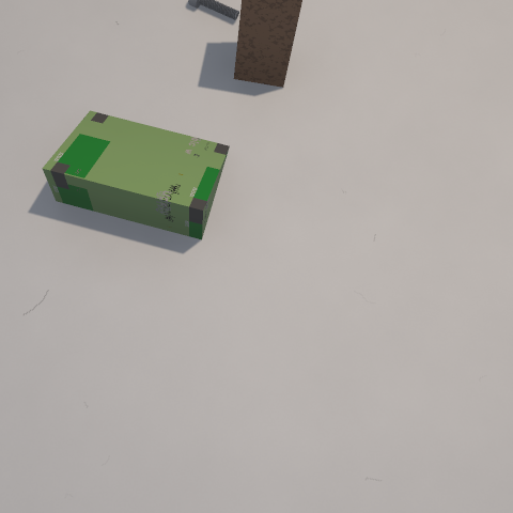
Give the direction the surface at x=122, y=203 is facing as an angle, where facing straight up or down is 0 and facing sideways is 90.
90°.
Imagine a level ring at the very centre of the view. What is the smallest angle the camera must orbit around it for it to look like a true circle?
20°.
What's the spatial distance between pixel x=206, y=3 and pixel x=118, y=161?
4.2 inches.
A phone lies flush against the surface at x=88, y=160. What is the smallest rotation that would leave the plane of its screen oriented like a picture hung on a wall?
56°.
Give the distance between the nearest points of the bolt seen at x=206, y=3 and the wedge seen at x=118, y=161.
2.6 inches.
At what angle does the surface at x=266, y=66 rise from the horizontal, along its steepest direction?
90°.
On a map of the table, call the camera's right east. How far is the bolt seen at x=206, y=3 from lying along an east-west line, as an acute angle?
26°.
